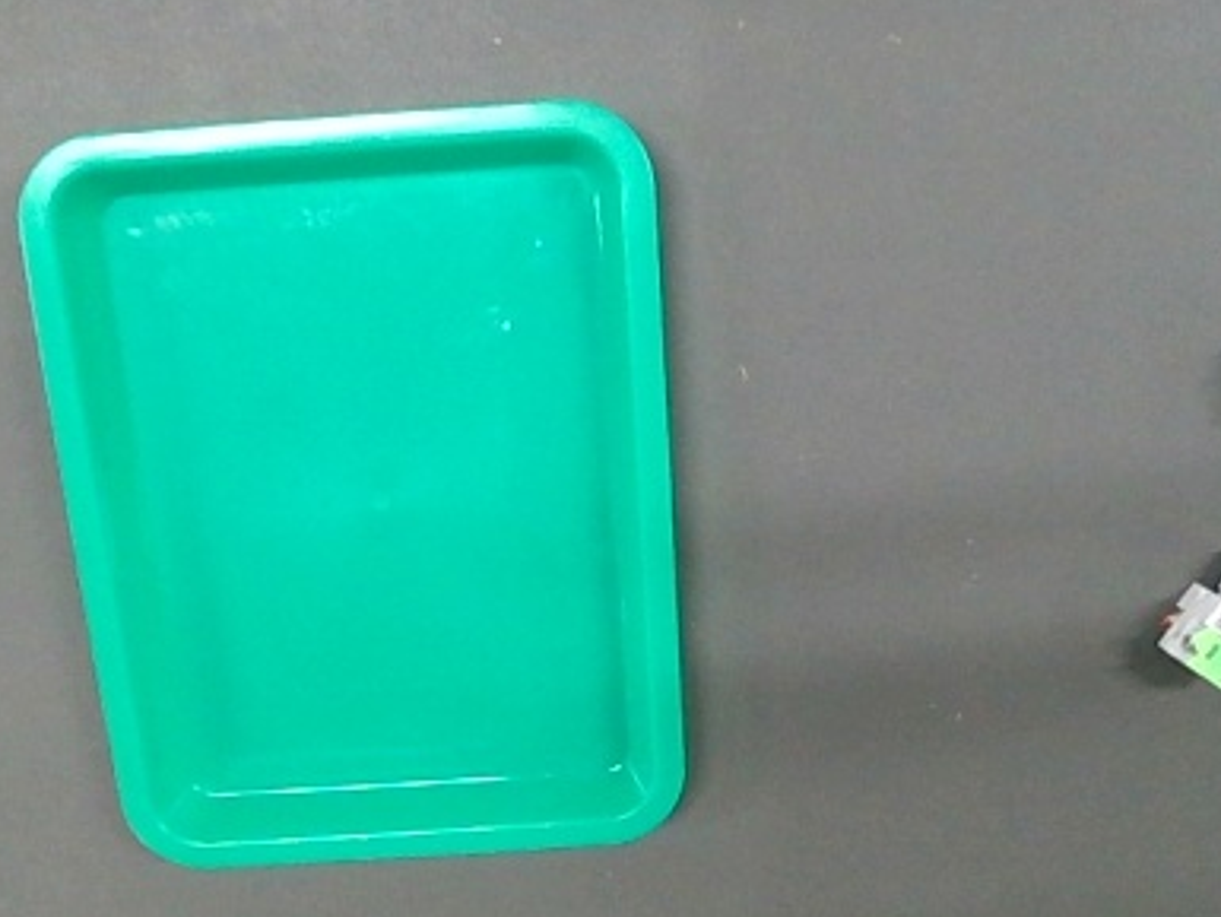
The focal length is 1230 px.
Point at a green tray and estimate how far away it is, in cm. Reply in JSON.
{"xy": [356, 347], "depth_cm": 54.4}
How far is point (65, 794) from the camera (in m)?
0.601
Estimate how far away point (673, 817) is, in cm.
60.5
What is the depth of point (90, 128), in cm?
52.2
